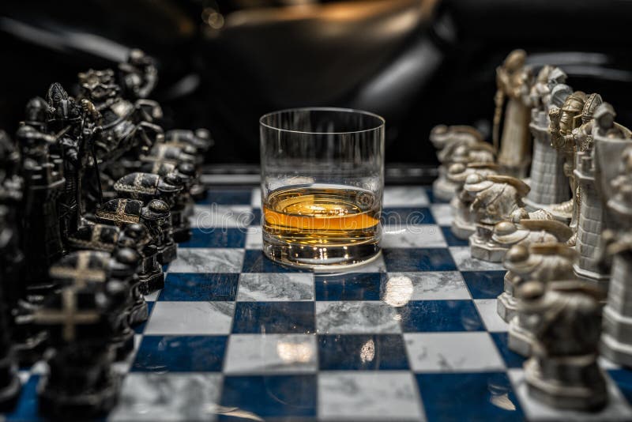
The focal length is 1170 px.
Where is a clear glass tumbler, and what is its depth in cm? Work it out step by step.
Position in the image: (322, 186)
Endpoints: (321, 107), (321, 267)
Apparent span = 267 - 107 = 160 px
Real span ≈ 9.8 cm
Depth = focal length * real span / apparent span = 1170 * 9.8 / 160 = 71.7 cm
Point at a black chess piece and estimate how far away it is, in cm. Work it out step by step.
Position in the image: (80, 351)
Endpoints: (72, 419), (88, 284)
Apparent span = sqrt((88 - 72)^2 + (419 - 284)^2) = 136 px
Real span ≈ 6.5 cm
Depth = focal length * real span / apparent span = 1170 * 6.5 / 136 = 55.9 cm
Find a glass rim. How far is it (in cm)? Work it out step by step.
Position in the image: (324, 108)
Endpoints: (259, 119), (385, 121)
Apparent span = sqrt((385 - 259)^2 + (121 - 119)^2) = 126 px
Real span ≈ 7.8 cm
Depth = focal length * real span / apparent span = 1170 * 7.8 / 126 = 72.4 cm
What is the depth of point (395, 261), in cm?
73.4
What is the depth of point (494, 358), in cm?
61.3
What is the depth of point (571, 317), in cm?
55.5
